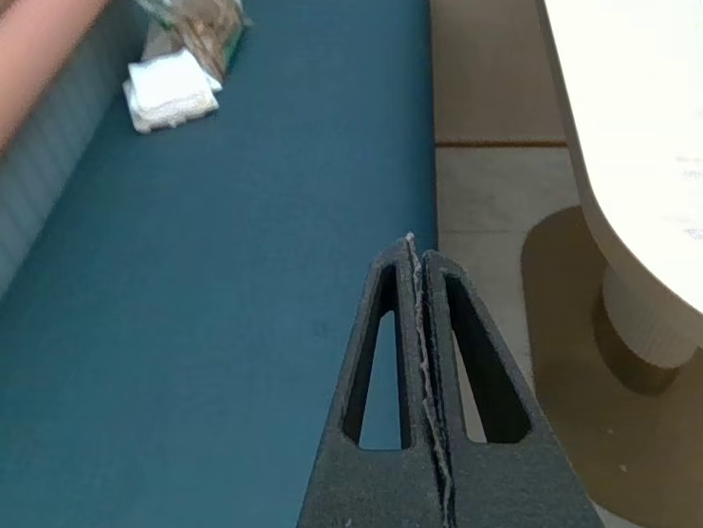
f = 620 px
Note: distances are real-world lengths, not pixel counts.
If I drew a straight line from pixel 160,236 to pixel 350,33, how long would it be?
60.4 centimeters
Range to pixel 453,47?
159.9 centimeters
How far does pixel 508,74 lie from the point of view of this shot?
164.1 centimeters
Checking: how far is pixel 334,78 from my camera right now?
111.6 centimeters
